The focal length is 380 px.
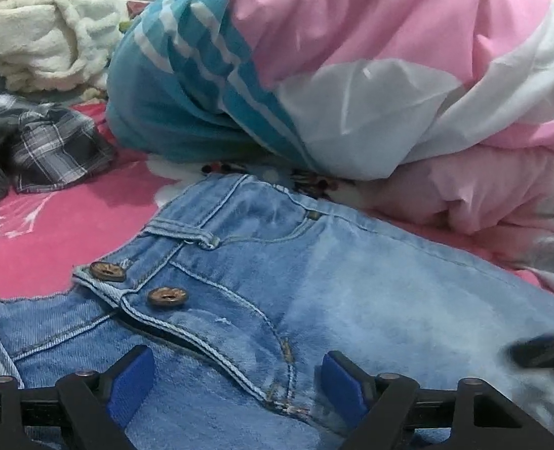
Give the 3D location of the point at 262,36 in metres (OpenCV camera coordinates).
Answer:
(-0.007, -0.126, 0.231)

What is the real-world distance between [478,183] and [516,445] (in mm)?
257

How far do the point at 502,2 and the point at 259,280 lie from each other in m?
0.28

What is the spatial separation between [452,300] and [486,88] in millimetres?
150

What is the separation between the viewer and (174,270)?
0.19m

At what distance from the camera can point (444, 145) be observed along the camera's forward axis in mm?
266

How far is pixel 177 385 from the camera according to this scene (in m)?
0.13

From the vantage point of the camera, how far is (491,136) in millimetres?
255

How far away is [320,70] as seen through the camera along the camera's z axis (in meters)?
0.26

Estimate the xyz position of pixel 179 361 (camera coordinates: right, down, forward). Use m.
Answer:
(-0.038, 0.054, 0.140)

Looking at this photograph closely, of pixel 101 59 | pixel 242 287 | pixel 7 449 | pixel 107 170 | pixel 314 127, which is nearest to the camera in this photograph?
pixel 7 449

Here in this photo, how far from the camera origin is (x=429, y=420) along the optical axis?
3.53 inches

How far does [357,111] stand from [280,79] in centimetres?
6.0

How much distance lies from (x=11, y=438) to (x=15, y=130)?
1.019ft

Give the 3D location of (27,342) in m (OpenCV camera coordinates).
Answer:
(-0.100, 0.046, 0.124)

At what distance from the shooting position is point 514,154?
0.26 meters

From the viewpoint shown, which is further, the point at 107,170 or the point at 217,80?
the point at 107,170

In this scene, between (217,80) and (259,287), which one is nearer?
(259,287)

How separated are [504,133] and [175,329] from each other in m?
0.27

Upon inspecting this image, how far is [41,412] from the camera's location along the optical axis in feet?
0.25

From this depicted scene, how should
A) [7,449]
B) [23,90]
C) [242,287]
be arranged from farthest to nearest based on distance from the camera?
[23,90], [242,287], [7,449]

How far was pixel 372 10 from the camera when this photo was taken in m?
0.23

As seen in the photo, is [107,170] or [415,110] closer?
[415,110]
